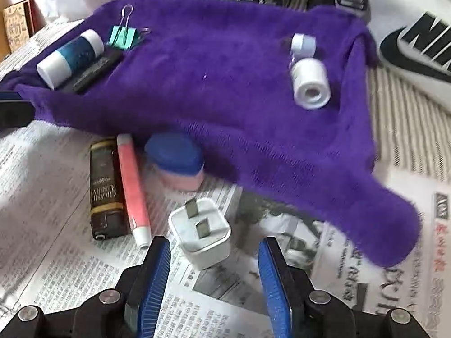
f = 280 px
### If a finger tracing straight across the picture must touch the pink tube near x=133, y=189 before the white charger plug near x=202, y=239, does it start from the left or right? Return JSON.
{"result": "left"}

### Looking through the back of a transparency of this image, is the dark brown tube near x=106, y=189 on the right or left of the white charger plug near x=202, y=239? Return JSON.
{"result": "right"}

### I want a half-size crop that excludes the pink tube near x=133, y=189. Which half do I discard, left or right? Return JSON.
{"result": "left"}

